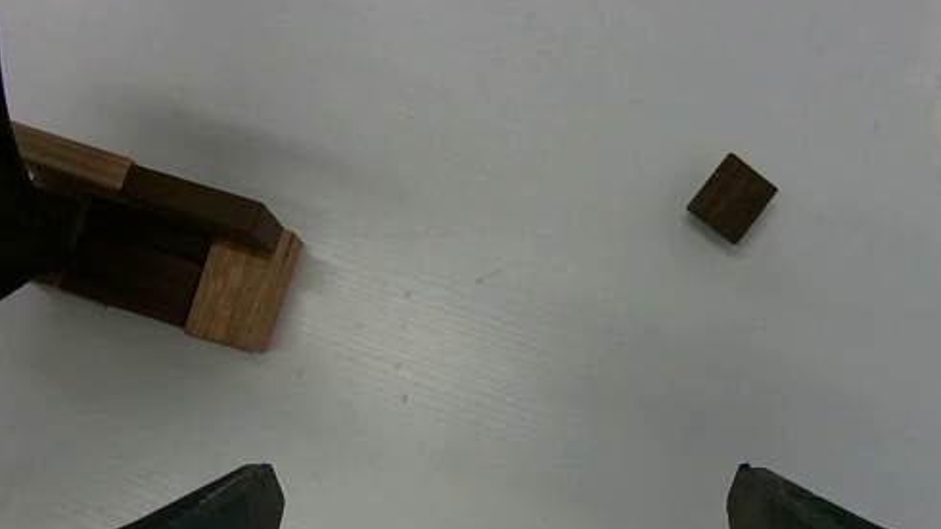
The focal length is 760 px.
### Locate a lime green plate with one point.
no lime green plate visible

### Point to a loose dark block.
734,200

